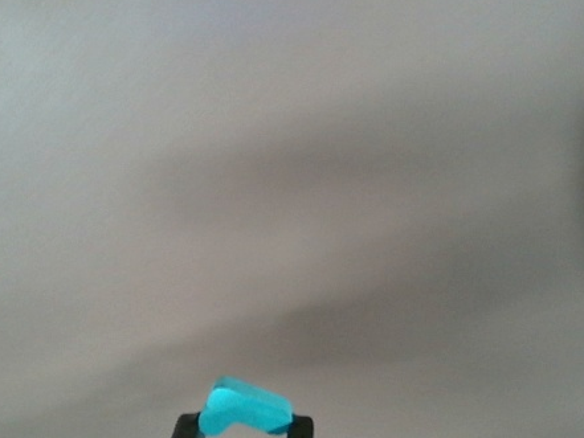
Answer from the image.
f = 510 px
1. Find the depth of pixel (223, 62).
20.4 cm
2. How far is pixel (12, 384) to pixel (119, 287)?
6.7 cm
3. Looking at this photo, what's the depth of pixel (119, 287)?
21.6 cm
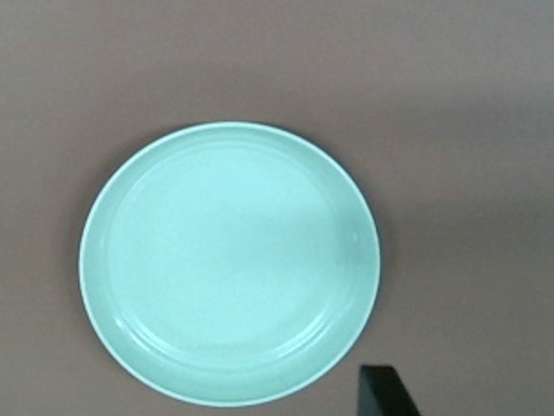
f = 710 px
4. Find the depth of pixel (440, 269).
51.4 cm
5. How far is pixel (440, 269) to pixel (118, 300)?
22.5 cm
6. Looking at this photo, what's the depth of pixel (485, 344)?
53.5 cm
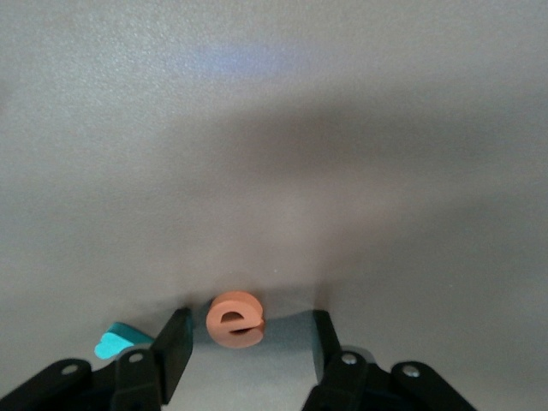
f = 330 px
7. Find the depth of pixel (523, 141).
12.6 cm
8. How far is pixel (167, 390) to pixel (441, 203)?
12.9 cm
9. Looking at this photo, what's the depth of pixel (339, 99)?
12.3 cm
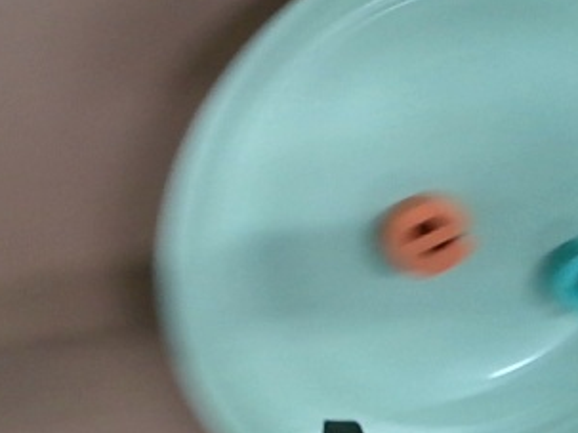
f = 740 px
10. Find the depth of pixel (477, 369).
26.7 cm
11. How far is pixel (533, 336) to pixel (550, 226)?
4.1 cm
12. Looking at this photo, what's the depth of pixel (550, 226)?
25.2 cm
